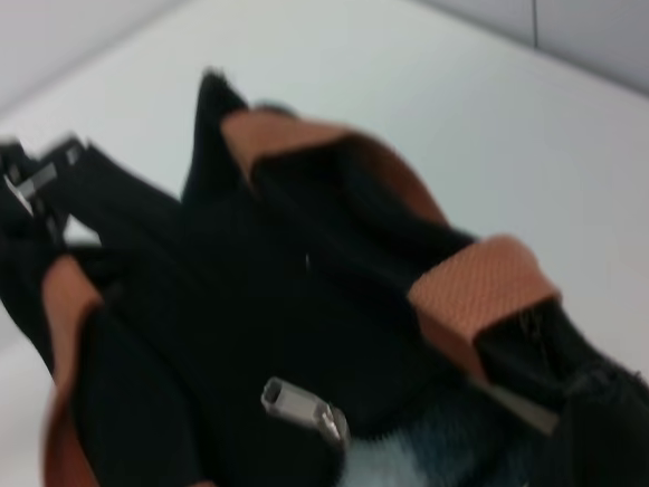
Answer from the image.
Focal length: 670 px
what depth is the spot at (555, 21) at
Write numbers in words.
twenty-one inches

Can you estimate how far the spot at (108, 41) is from the spot at (492, 130)? Write numbers in words.
eighteen inches

I need the actual distance from the spot at (298, 25) to the spot at (88, 6), not the on-screen one. Write numbers in words.
nine inches

How far does the spot at (28, 410) lie from the point of view of this shot? Write numbers in words.
eighteen inches

Along the viewing direction, how far away is the spot at (88, 6)? Write numbers in words.
twenty-eight inches

Is the spot at (492, 130) less than 50 inches from the camera? Yes or no?
yes

Does the camera see the spot at (108, 41) at a greater distance than the spot at (576, 63)? Yes or no?
yes

